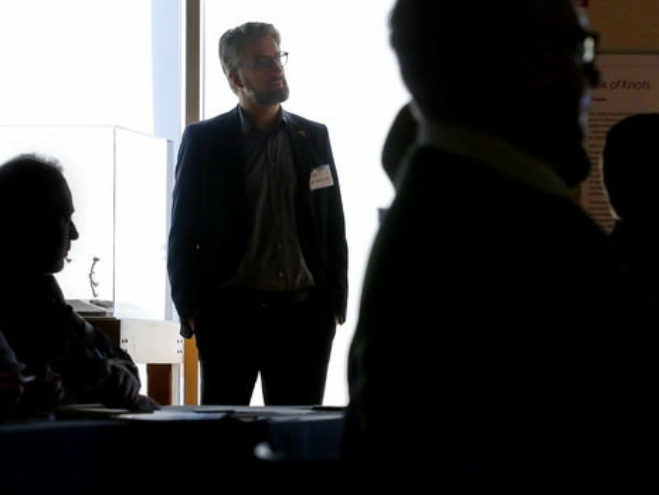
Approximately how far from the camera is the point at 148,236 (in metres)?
11.7

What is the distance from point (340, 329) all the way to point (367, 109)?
3.46ft

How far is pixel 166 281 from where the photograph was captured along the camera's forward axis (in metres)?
11.8

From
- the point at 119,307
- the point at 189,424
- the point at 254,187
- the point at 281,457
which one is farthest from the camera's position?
the point at 119,307

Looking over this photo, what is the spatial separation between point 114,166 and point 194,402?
116cm

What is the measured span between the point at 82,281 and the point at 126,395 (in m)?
4.77

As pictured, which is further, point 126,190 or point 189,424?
point 126,190

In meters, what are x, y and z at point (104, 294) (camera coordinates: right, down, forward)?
(-0.92, 0.19, 11.15)

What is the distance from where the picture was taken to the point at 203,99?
12139 mm

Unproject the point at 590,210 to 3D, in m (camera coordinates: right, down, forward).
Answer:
(1.00, -0.14, 10.50)

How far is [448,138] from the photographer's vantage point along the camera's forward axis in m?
2.53

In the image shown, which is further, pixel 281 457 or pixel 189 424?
pixel 189 424

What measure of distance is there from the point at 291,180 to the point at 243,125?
249 millimetres

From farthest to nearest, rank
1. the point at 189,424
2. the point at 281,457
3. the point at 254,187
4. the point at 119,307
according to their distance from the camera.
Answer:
the point at 119,307
the point at 254,187
the point at 189,424
the point at 281,457

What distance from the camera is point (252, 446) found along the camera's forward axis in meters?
4.92

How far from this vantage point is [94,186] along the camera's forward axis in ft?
37.3

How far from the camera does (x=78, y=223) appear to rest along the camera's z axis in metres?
11.3

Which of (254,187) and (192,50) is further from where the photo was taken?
(192,50)

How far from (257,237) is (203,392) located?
1.77 ft

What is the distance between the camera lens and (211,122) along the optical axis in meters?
9.29

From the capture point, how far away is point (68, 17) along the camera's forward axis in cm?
1215

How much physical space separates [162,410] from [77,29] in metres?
6.46

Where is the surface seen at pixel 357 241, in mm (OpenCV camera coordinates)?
(123, -25, 11898)
